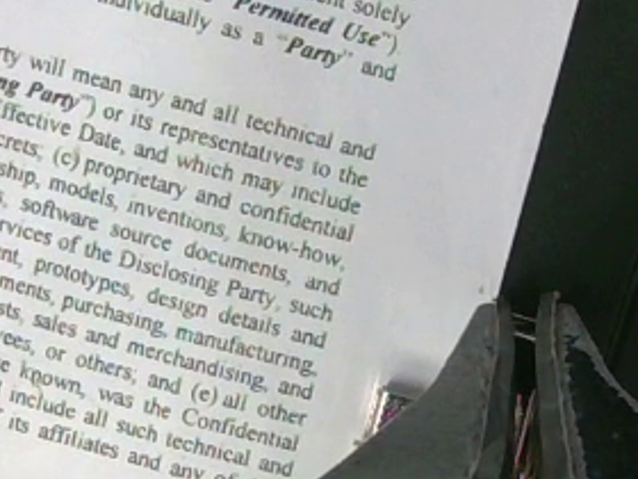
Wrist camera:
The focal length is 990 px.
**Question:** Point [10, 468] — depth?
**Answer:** Approx. 17.4cm.

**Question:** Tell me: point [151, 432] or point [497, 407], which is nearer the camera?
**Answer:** Point [497, 407].

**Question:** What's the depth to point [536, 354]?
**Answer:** Approx. 12.6cm.

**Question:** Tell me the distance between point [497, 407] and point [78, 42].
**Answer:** Approx. 9.5cm.

